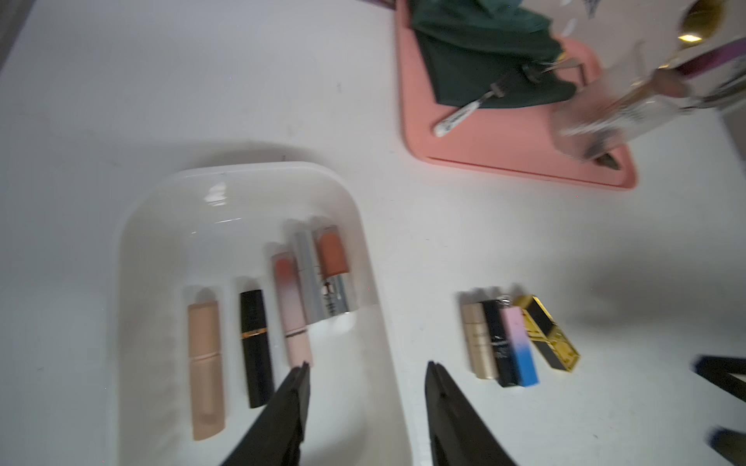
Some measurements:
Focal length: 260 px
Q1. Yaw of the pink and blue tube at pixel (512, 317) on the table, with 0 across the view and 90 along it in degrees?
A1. 81

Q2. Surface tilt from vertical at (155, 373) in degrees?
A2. 8

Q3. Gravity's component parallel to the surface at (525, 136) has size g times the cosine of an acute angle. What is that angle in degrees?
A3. 89

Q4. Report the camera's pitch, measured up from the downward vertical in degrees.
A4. 23

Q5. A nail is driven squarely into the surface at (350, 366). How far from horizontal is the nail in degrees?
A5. 89

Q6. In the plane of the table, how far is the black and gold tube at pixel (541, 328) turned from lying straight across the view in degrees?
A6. 53

